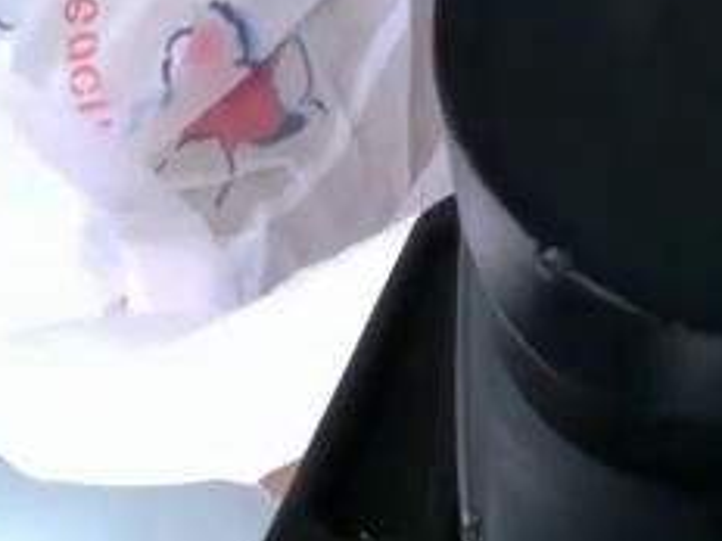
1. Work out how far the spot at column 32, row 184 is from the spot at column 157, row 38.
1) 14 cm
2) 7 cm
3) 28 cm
2
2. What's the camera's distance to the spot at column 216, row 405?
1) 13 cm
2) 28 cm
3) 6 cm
2
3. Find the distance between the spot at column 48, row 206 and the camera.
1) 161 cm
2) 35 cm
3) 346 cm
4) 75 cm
2
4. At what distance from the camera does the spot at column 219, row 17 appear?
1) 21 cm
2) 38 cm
2
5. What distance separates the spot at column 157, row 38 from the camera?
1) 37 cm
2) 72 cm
1
